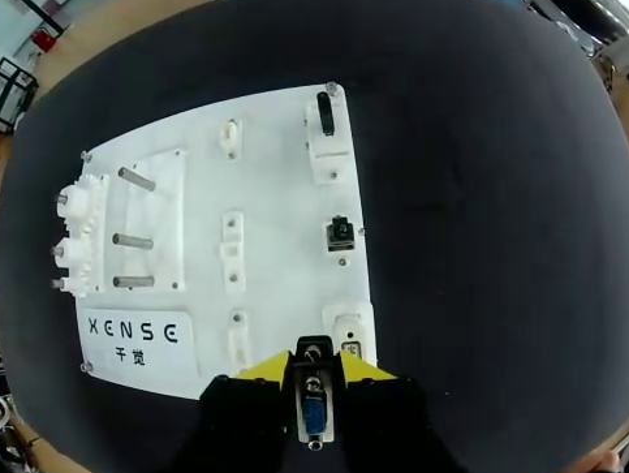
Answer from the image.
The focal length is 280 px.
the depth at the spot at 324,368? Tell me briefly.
Estimated at 10.1 centimetres.

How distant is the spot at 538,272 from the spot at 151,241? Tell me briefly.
About 33.1 centimetres.

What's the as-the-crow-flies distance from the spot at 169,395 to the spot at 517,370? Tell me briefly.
Approximately 31.0 centimetres.

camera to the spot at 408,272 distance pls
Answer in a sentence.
I'd say 19.3 centimetres.

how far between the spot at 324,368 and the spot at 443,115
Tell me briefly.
About 22.2 centimetres apart.

